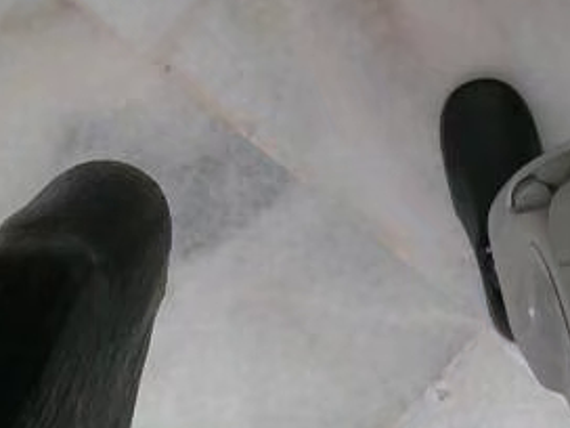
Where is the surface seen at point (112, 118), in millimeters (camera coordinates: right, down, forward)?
(-124, -70, 635)

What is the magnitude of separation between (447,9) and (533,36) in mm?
63

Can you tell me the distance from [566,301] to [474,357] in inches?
13.09

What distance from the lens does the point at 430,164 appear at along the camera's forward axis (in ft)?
1.962

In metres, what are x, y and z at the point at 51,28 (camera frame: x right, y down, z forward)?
(-0.167, -0.134, 0.632)

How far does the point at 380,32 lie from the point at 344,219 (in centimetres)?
13.5

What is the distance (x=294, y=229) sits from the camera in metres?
0.624

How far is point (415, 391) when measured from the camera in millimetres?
626

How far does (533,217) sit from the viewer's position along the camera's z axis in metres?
0.339

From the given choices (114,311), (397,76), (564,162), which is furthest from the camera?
(397,76)

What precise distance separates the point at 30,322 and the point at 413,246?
0.550 m

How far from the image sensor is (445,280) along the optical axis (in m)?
0.608

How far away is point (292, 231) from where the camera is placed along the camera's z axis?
0.625 m

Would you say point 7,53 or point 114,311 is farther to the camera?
point 7,53

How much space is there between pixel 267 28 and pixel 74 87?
0.486 feet

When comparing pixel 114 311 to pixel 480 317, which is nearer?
pixel 114 311

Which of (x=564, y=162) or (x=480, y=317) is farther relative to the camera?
(x=480, y=317)

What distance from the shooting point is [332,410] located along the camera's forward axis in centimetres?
64.1

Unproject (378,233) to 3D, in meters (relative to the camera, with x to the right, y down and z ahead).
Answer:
(0.068, 0.014, 0.612)

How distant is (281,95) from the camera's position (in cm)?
61.0

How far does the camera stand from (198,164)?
63.0 cm

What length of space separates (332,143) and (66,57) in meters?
0.203

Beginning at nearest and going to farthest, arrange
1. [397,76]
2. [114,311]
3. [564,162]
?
[114,311] → [564,162] → [397,76]
